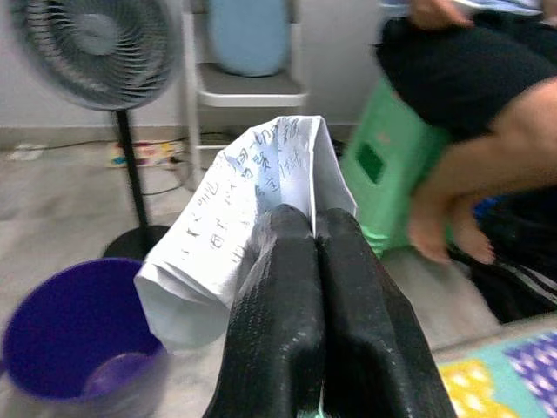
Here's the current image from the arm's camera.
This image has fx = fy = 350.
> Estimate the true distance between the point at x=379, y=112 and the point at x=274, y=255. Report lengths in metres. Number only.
1.030
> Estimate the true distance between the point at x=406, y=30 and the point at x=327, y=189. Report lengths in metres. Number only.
0.838
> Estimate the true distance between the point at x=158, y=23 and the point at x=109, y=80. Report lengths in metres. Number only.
0.131
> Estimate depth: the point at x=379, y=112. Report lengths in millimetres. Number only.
1017
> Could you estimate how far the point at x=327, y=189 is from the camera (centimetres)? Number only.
12.0
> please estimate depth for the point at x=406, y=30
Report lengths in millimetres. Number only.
804
